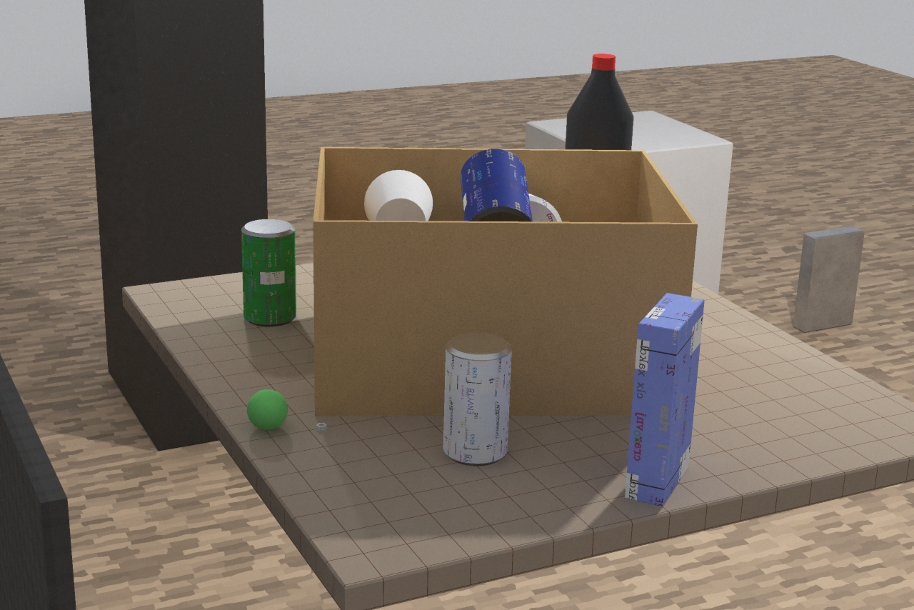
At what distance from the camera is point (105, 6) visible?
3019 millimetres

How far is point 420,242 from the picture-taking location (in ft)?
4.88

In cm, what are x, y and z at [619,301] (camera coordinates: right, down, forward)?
(17.3, -0.3, 152.5)

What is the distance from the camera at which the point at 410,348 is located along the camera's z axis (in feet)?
5.02

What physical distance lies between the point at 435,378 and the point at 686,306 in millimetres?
305

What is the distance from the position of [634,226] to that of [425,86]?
5264 mm

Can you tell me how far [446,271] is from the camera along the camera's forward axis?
150.1 centimetres

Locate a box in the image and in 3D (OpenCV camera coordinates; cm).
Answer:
(663, 398), at (19.4, 8.7, 134.5)

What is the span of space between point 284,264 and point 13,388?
1.790 feet

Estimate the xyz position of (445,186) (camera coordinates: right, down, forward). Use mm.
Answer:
(-15, -147, 1774)

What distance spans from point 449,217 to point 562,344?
0.32m

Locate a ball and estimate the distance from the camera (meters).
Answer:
(267, 409), 1.491 meters

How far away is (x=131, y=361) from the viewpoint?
3255 millimetres

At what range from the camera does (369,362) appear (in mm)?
1532

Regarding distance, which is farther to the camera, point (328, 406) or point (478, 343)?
point (328, 406)

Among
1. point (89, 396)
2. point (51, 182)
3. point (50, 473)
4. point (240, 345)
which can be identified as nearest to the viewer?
point (50, 473)

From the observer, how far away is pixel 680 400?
1.38 metres

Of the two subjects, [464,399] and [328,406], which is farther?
[328,406]

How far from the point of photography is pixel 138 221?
3.01 meters
